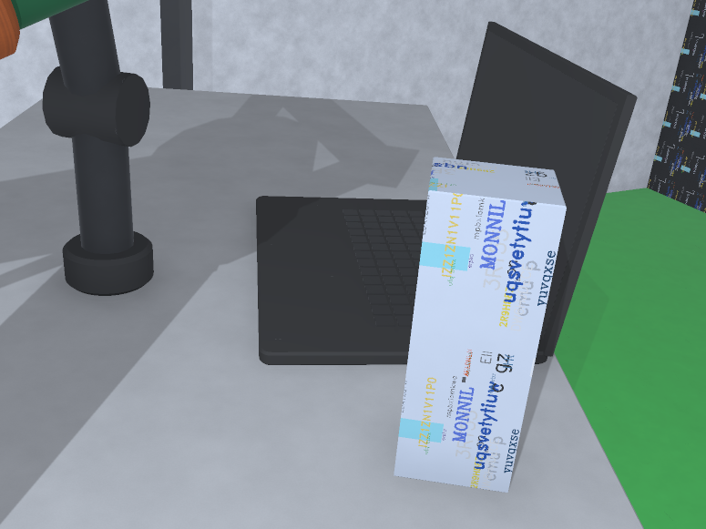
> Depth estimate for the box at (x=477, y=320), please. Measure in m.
0.434
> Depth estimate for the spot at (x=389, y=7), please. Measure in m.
2.755
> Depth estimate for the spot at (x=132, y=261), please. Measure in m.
0.671
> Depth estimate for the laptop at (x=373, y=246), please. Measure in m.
0.785
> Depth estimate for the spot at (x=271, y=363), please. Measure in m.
0.592
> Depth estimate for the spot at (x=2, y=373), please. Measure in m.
0.559
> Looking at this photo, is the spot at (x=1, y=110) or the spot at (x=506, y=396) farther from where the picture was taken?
spot at (x=1, y=110)
